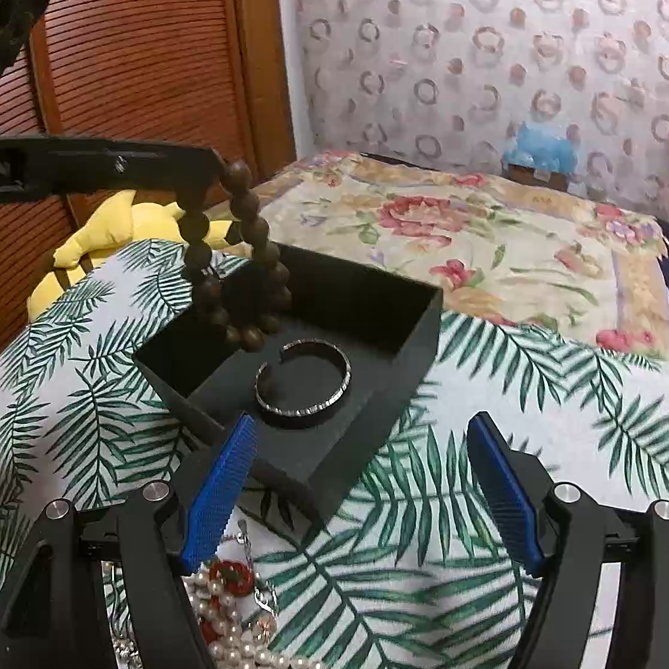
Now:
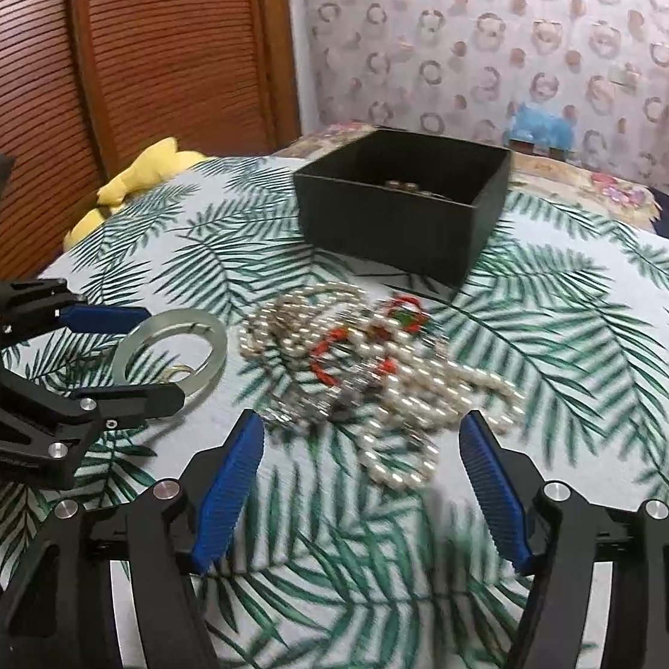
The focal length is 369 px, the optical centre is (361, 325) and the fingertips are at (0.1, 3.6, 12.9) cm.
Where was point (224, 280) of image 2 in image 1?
[96, 457]
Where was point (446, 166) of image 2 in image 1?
[370, 298]
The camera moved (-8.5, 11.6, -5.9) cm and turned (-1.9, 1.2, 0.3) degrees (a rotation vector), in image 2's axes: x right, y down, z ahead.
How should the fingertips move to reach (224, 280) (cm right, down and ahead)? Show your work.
Match in image 1: (96, 457)
Lens distortion: too large to triangulate
Depth: about 24.8 cm
Right of the camera: about -9.8 cm
Down from the camera: about -3.2 cm
From the fingertips = (right, down, depth) - fingertips = (-9.8, -3.2, 24.8) - (0.1, 3.6, 12.9) = (-9.9, -6.8, 11.9) cm
Between the fingers? no
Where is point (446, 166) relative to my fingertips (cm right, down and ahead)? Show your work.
Match in image 1: (370, 298)
Lens distortion: too large to triangulate
Depth: about 29.3 cm
Right of the camera: about 7.4 cm
Down from the camera: about -13.9 cm
From the fingertips = (right, down, depth) - fingertips = (7.4, -13.9, 29.3) - (0.1, 3.6, 12.9) = (7.3, -17.5, 16.4) cm
Between the fingers? no
